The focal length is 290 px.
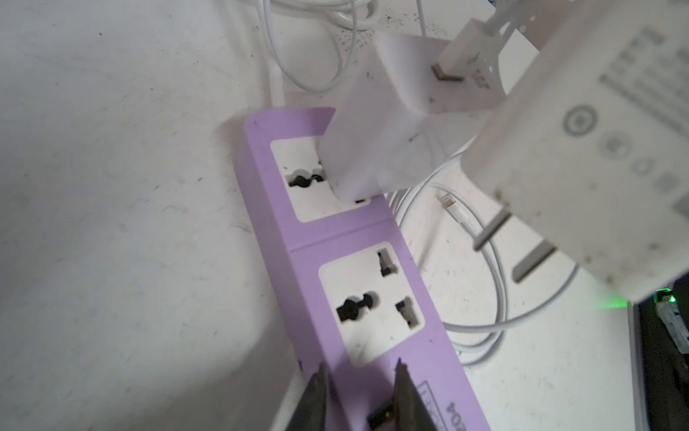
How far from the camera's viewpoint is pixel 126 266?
0.355 feet

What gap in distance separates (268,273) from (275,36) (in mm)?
138

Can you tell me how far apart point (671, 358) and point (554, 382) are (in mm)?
115

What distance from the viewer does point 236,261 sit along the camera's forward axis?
12.3 cm

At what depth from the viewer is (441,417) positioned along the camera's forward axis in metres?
0.100

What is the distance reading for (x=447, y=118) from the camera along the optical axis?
85mm

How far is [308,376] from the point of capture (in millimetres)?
111

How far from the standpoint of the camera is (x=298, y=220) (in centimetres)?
10.7

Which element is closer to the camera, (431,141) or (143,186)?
(431,141)

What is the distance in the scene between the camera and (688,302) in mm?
203

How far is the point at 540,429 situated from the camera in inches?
5.84

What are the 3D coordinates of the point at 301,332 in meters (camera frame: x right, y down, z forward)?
(-0.015, 0.039, 0.106)

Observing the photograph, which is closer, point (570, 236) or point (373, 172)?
point (570, 236)

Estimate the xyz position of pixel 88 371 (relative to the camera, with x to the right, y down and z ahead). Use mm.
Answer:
(-78, 45, 94)

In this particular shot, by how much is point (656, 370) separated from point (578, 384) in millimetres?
77

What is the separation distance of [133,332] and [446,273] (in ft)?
0.469

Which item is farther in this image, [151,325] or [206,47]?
[206,47]

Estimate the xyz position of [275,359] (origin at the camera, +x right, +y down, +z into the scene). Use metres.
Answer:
(-0.026, 0.052, 0.115)

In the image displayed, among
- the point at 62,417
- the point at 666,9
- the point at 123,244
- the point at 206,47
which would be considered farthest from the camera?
the point at 206,47

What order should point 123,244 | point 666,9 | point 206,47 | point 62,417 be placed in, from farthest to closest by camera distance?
point 206,47 → point 123,244 → point 62,417 → point 666,9

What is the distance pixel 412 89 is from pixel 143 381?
118 millimetres

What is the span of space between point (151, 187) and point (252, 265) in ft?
0.162

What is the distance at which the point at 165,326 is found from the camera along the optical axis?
0.347 feet
